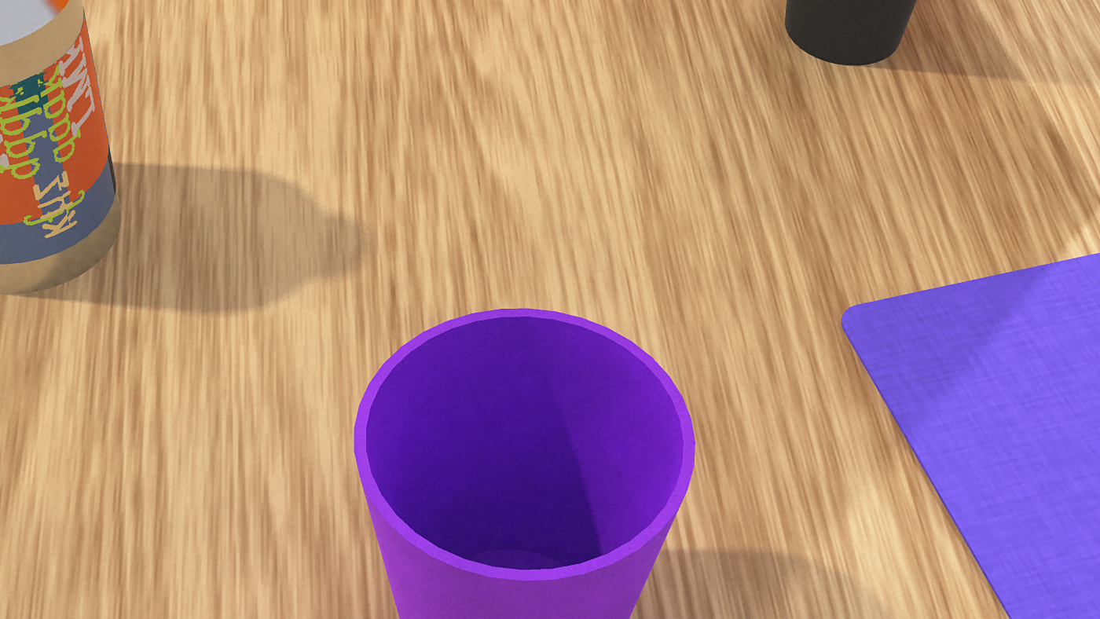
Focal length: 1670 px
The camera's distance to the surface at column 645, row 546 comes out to 405 mm.
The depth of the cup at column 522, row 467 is 487 mm.
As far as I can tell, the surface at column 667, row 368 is 567 mm from the camera.
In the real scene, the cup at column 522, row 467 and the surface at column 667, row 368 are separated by 97 mm, point to point.
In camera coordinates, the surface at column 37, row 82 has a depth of 515 mm.
